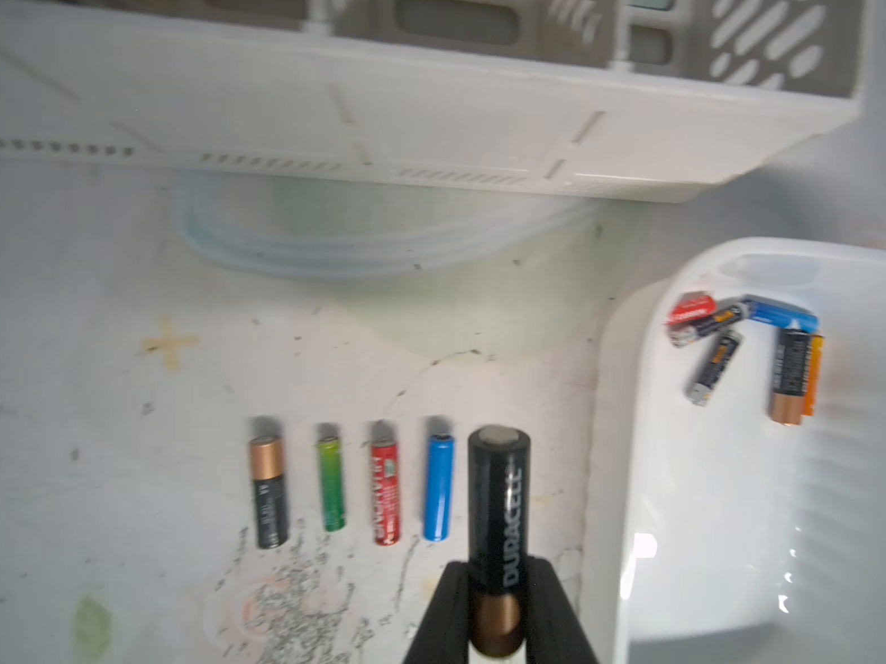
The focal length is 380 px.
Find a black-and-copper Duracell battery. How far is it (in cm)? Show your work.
Position in the image: (499, 447)
Edges: (469, 541), (526, 541)
Size in the image = 526 - 469 = 57 px
Physical size: about 1.3 cm
Distance from the camera = focal length * physical size / size in the image = 380 * 1.3 / 57 = 8.7 cm
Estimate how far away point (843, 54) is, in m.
0.12
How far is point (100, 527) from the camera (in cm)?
17.6
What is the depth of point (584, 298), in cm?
20.0
